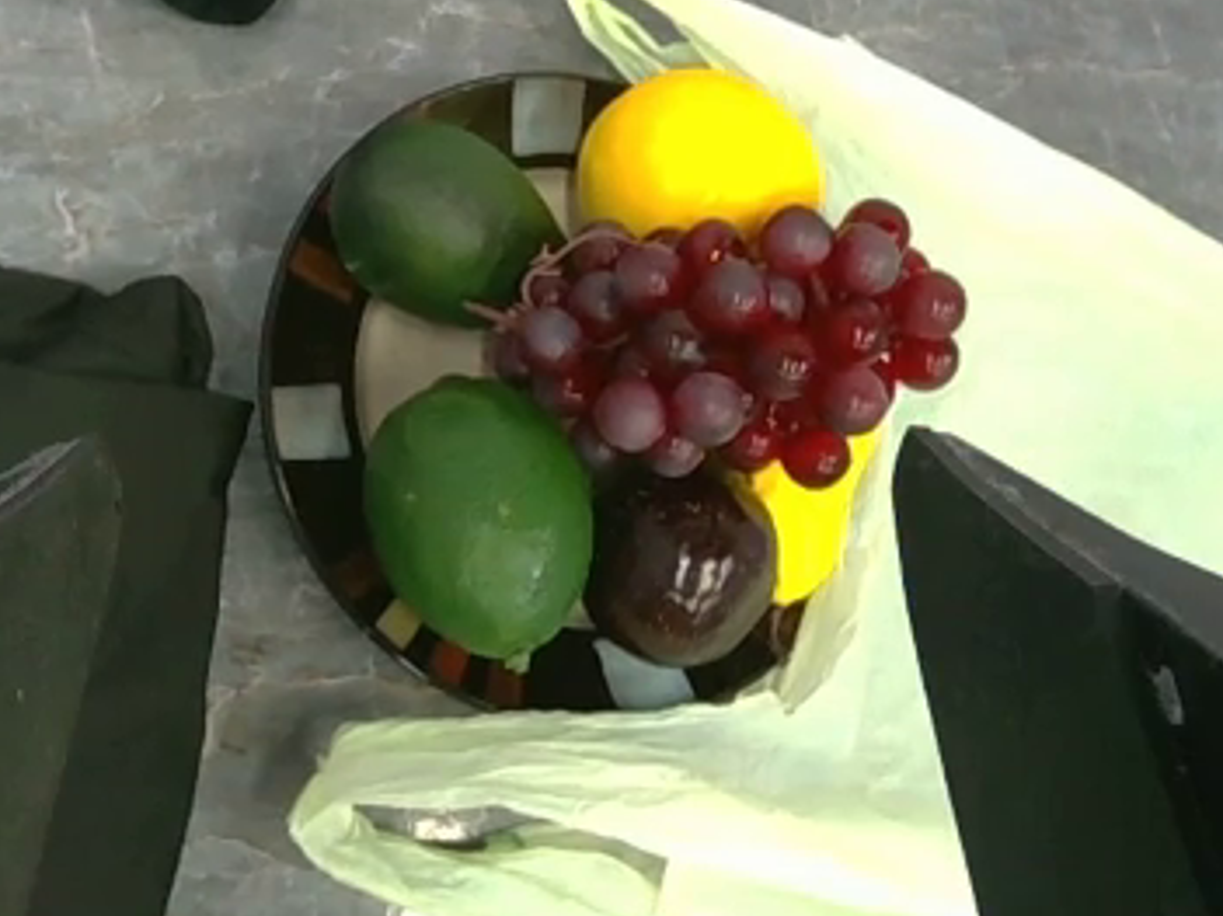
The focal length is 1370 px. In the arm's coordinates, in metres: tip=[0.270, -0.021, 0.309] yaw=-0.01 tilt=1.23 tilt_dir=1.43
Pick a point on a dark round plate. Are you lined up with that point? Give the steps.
Dark round plate: at (297, 363)
Spot straight below the gripper: (191, 648)
Gap right in the image ≈ 0.025 m
Gap up in the image ≈ 0.086 m
Image right, in the arm's axes = (cos(yaw), sin(yaw)) = (cos(-0.01), sin(-0.01)) = (1.000, -0.010)
Image up, in the arm's axes = (-sin(yaw), cos(yaw)) = (0.010, 1.000)
Move = gap right × image right + gap up × image up = 0.025 × (1.000, -0.010) + 0.086 × (0.010, 1.000) = (0.026, 0.086) m
Goal = tip + move = (0.270, -0.021) + (0.026, 0.086) = (0.296, 0.065) m
Distance to move = √(0.026² + 0.086²) = 0.090 m
Lined up (within 0.02 m)? 0.090 ≥ 0.02, so no
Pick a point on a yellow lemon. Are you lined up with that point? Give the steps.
Yellow lemon: at (698, 148)
Spot straight below the gripper: (191, 648)
Gap right in the image ≈ 0.135 m
Gap up in the image ≈ 0.147 m
Image right, in the arm's axes = (cos(yaw), sin(yaw)) = (cos(-0.01), sin(-0.01)) = (1.000, -0.010)
Image up, in the arm's axes = (-sin(yaw), cos(yaw)) = (0.010, 1.000)
Move = gap right × image right + gap up × image up = 0.135 × (1.000, -0.010) + 0.147 × (0.010, 1.000) = (0.136, 0.146) m
Goal = tip + move = (0.270, -0.021) + (0.136, 0.146) = (0.406, 0.125) m
Distance to move = √(0.136² + 0.146²) = 0.200 m
Lined up (within 0.02 m)? 0.200 ≥ 0.02, so no
